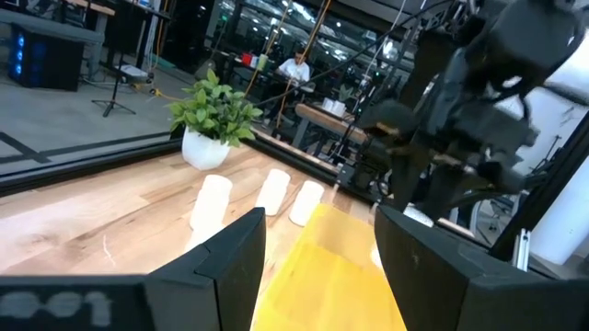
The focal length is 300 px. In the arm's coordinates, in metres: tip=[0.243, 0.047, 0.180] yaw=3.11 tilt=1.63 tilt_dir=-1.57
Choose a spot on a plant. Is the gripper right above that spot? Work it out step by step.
Plant: at (215, 113)
Going straight down, the gripper lands: below the image
Error right in the image ≈ -0.138 m
Error up in the image ≈ 0.415 m
Image right, in the arm's axes = (cos(yaw), sin(yaw)) = (cos(3.11), sin(3.11)) = (-1.000, 0.032)
Image up, in the arm's axes = (-sin(yaw), cos(yaw)) = (-0.032, -1.000)
Move = error right * image right + error up * image up = -0.138 * (-1.000, 0.032) + 0.415 * (-0.032, -1.000) = (0.125, -0.419) m
New position = tip + move = (0.243, 0.047) + (0.125, -0.419) = (0.368, -0.372) m
Length of the move = sqrt(0.125^2 + (-0.419)^2) = 0.437 m
Lined up (within 0.02 m)? 0.437 >= 0.02, so no
